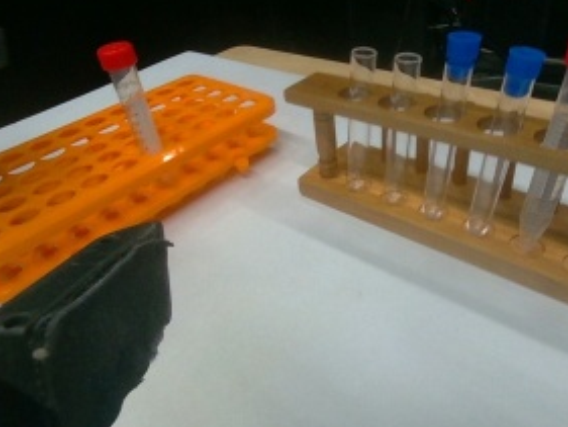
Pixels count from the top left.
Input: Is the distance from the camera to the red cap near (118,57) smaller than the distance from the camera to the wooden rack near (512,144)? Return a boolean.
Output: false
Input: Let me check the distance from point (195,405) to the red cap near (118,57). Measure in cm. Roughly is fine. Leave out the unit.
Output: 21
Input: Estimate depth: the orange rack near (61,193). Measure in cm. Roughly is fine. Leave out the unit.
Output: 30
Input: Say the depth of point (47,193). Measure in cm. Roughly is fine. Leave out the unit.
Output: 30
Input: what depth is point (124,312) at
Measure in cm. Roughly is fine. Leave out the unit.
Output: 7
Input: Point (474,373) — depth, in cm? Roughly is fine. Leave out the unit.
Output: 20
